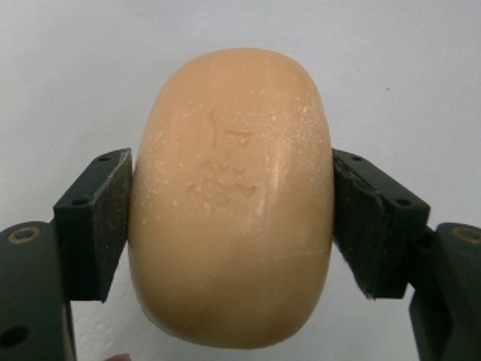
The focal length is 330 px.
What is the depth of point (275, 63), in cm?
9.9
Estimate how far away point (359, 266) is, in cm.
8.4
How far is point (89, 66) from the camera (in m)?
0.175
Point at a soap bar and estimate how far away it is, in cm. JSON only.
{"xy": [233, 193], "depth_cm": 8.2}
